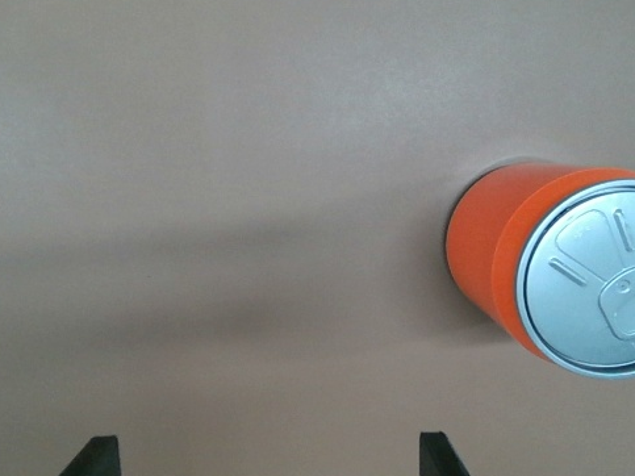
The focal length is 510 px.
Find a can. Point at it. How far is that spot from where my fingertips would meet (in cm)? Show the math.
Where the fingertips would meet: at (270, 441), depth ≈ 16.4 cm
Can: at (594, 263), depth ≈ 40.3 cm
Forward = object depth - fingertip depth = 40.3 - 16.4 = 23.9 cm
Right of the fingertips ≈ 24.2 cm
Down from the fingertips ≈ -5.4 cm
Straight-line distance = √(forward² + right² + down²) = √(23.9² + 24.2² + (-5.4)²) = 34.4 cm
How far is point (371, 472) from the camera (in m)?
0.679
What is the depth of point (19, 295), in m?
0.640
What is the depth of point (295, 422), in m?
0.667
